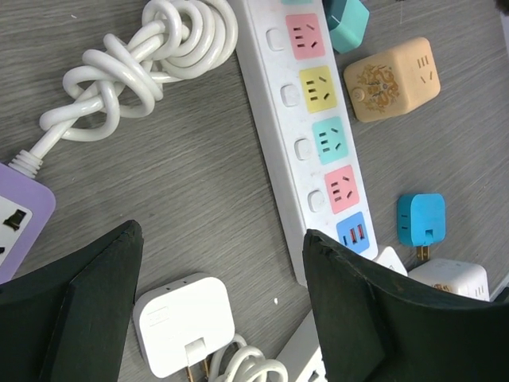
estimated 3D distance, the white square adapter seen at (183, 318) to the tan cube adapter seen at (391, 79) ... 0.254 meters
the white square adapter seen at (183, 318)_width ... 0.065 meters
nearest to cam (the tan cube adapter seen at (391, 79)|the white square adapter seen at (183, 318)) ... the white square adapter
